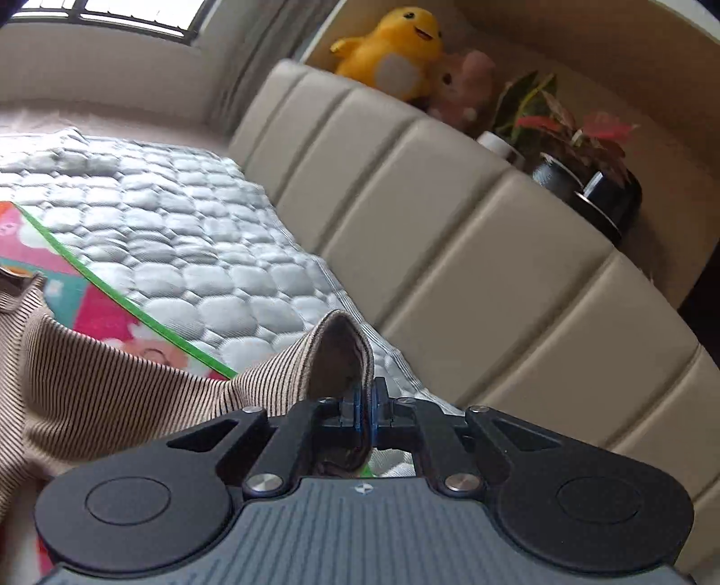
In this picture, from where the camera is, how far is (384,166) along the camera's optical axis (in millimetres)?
519

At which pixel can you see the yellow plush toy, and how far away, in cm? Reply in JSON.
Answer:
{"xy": [391, 49], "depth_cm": 70.2}

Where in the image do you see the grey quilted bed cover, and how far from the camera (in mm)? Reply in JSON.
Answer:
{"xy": [179, 234], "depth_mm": 445}

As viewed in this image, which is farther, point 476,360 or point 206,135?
point 206,135

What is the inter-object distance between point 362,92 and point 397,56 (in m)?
0.303

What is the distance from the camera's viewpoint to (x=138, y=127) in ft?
3.130

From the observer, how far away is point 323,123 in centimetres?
60.5

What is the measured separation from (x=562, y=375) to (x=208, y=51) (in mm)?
1720

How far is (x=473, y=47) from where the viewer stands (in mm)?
870

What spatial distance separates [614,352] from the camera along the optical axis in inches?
12.73

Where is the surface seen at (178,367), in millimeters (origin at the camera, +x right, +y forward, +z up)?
(-179, 285, -60)

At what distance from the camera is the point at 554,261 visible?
1.219ft

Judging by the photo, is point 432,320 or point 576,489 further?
point 432,320

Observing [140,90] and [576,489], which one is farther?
[140,90]

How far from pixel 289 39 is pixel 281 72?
81.3cm

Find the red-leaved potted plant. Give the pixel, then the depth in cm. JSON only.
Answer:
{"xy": [585, 134], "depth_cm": 44.5}

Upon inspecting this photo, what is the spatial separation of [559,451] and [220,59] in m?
1.739

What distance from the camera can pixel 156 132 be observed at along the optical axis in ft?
3.269

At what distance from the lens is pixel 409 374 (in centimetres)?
48.1

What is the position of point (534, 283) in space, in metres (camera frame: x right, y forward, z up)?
(0.215, 0.387, 0.028)
